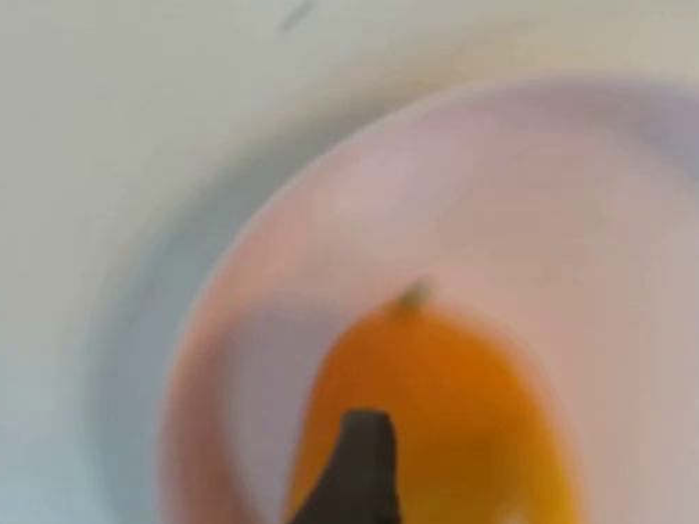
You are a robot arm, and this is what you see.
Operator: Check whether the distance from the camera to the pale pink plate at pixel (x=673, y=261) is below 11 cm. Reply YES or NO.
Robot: NO
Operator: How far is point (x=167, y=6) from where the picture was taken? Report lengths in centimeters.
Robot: I'd say 20.1 cm.
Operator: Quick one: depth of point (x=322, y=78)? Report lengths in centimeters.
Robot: Somewhere near 20.3 cm.
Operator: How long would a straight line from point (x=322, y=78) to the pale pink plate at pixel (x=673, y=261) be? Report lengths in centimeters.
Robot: It's about 9.5 cm.
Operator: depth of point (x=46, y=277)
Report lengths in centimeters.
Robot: 22.0 cm from the camera.
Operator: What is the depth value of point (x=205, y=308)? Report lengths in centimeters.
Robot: The depth is 20.8 cm.
